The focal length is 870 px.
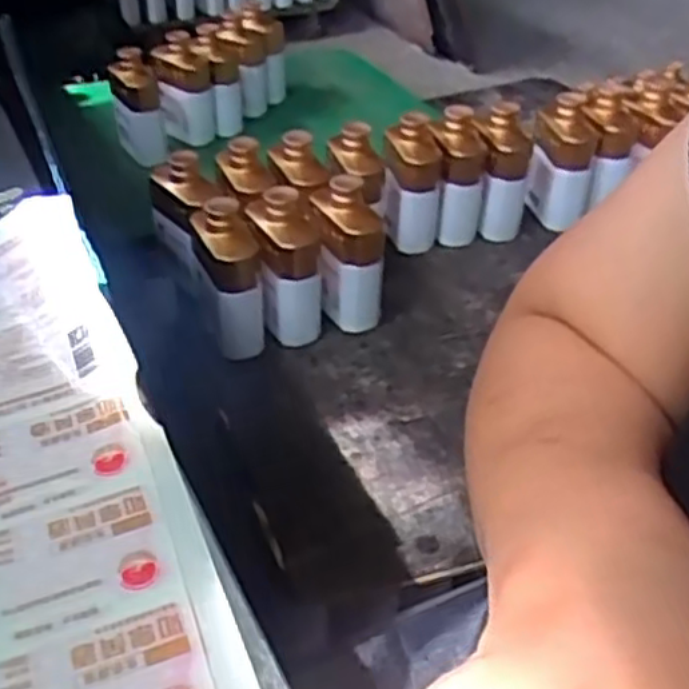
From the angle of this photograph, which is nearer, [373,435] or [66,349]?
[66,349]

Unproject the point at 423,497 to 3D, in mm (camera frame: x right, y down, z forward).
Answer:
(75, 146, 826)

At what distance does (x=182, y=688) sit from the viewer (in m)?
0.32

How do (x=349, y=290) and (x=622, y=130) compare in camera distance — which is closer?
(x=349, y=290)

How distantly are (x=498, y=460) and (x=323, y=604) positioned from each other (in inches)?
19.94

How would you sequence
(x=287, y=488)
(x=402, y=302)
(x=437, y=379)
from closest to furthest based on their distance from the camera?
(x=287, y=488)
(x=437, y=379)
(x=402, y=302)

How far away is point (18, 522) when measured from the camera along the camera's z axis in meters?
0.38

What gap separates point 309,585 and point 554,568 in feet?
1.92

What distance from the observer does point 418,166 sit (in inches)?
43.75

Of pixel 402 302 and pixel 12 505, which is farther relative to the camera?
pixel 402 302

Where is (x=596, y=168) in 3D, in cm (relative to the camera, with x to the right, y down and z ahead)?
(33.4, -23.3, 118.7)

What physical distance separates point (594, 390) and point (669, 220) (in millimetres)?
56

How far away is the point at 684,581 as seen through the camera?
0.600ft

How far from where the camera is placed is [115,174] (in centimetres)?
130.7

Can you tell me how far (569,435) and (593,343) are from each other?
56 millimetres

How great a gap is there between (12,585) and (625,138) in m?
1.05

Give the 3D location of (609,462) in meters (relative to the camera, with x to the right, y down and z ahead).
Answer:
(0.071, 0.032, 0.237)

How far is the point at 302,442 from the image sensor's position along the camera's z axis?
924mm

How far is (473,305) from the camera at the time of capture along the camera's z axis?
1073 millimetres

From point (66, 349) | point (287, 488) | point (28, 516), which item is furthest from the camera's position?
point (287, 488)

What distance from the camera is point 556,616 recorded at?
0.18 m

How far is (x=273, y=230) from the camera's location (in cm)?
96.0

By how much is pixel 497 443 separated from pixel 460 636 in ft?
0.58
